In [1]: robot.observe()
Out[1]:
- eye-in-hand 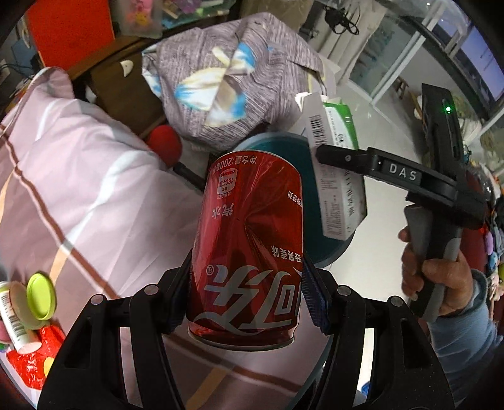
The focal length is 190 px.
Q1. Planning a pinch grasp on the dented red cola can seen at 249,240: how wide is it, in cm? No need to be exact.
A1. 5 cm

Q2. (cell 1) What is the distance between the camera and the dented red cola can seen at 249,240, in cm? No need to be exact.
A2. 8 cm

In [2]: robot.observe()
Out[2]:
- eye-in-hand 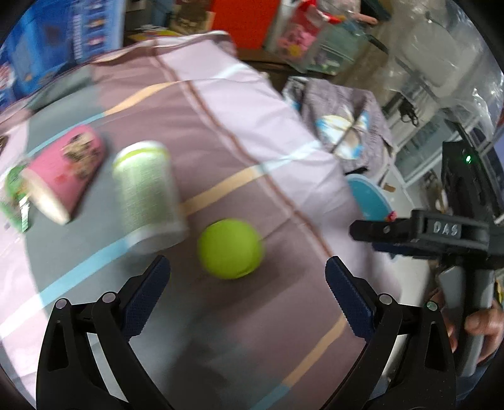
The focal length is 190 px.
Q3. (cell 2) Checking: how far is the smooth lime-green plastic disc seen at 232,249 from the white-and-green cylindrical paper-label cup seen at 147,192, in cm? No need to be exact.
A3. 9 cm

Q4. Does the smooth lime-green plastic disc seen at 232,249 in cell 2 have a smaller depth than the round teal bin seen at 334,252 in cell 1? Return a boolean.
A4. True

